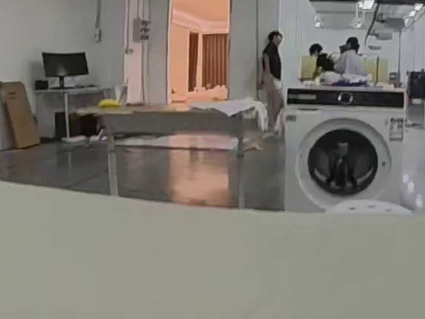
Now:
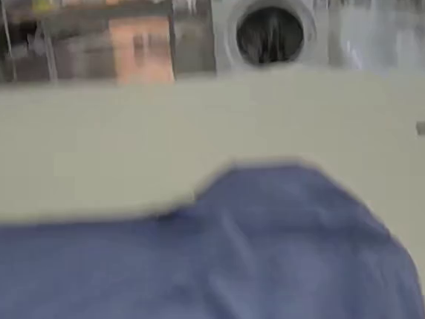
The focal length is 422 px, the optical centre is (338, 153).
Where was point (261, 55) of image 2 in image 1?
[328, 178]
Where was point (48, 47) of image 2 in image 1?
[109, 142]
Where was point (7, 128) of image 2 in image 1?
[66, 244]
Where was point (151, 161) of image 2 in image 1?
out of view
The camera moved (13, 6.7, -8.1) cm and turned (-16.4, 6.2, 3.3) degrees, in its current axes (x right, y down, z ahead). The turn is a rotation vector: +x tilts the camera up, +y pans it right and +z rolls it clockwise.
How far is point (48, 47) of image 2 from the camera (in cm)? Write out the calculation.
Match in image 1: (109, 142)
Lens distortion: too large to triangulate
Estimated depth: about 205.0 cm
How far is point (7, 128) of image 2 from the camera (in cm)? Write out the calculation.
Match in image 1: (66, 244)
Lens distortion: too large to triangulate
Estimated depth: about 74.1 cm
